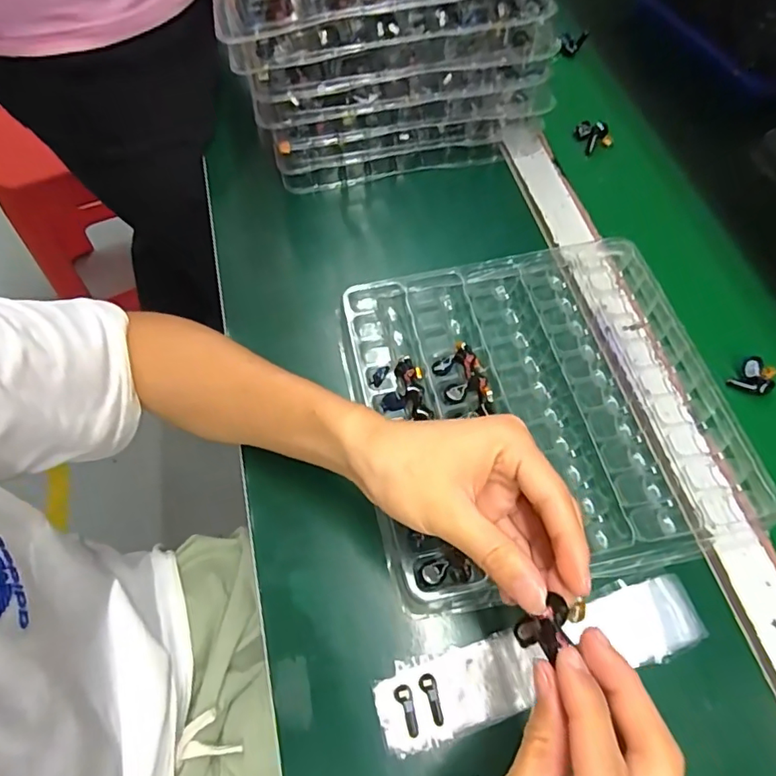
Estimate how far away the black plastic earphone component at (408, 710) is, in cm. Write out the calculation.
Edges: (398, 685), (417, 735)
Real span ≈ 3.1 cm
Span in pixels = sqrt((417 - 398)^2 + (735 - 685)^2) = 53 px
Focal length ≈ 530 px
Depth = focal length * real span / span in pixels = 530 * 3.1 / 53 = 31.0 cm
